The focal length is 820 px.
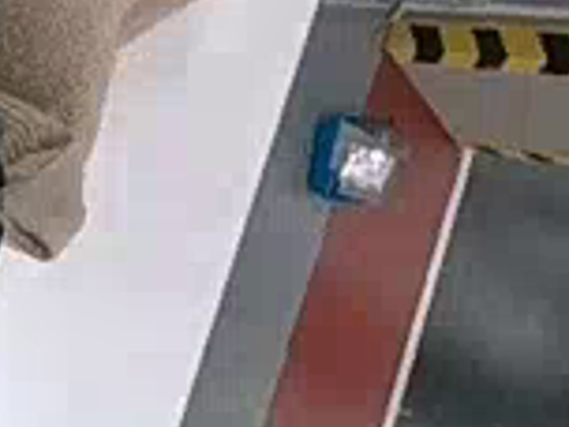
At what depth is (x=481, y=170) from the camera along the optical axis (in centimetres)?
336.6

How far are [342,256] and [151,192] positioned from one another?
6.653 feet

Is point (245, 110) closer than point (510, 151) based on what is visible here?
Yes

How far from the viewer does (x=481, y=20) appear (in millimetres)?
2261

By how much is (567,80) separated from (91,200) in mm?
2098

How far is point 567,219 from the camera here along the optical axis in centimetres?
470.9

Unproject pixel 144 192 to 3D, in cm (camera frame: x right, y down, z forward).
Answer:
(-7.6, -1.1, 43.9)

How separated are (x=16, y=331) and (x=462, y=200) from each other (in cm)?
296.5

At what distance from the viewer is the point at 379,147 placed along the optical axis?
85.89 inches

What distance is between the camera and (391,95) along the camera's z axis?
254.6 cm

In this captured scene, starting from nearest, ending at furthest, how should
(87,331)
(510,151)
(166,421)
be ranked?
(87,331)
(166,421)
(510,151)

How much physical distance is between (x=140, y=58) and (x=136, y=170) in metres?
0.06

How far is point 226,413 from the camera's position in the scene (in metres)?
2.06

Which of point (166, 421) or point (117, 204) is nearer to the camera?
point (117, 204)

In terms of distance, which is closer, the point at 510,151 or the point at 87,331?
the point at 87,331

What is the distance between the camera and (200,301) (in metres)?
0.50

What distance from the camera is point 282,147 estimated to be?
6.686 ft

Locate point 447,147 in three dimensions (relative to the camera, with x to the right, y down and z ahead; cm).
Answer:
(59.8, -24.3, 300.2)

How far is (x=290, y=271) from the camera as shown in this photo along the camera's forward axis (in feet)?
7.20

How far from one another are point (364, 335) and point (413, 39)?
967mm

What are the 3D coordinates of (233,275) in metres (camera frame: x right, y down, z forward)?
(-0.123, 0.148, 1.970)

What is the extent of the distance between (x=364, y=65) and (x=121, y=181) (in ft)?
6.46

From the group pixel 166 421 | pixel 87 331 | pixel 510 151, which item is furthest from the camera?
pixel 510 151
